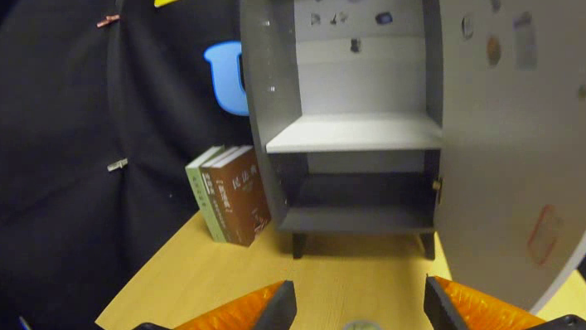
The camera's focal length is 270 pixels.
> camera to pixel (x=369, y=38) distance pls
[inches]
16.3
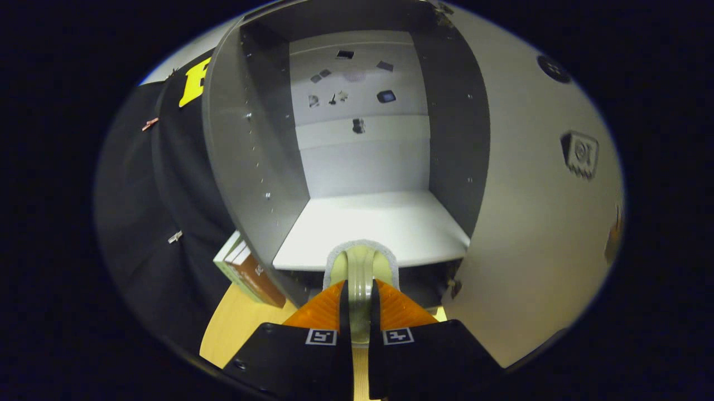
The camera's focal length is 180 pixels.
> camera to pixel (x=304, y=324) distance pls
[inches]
2.9
